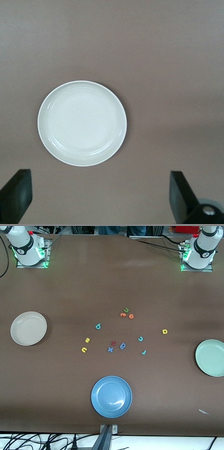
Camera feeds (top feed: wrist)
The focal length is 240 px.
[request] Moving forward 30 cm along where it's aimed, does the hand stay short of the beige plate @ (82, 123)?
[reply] yes
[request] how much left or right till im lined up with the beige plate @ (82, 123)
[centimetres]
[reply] 6.8 cm left
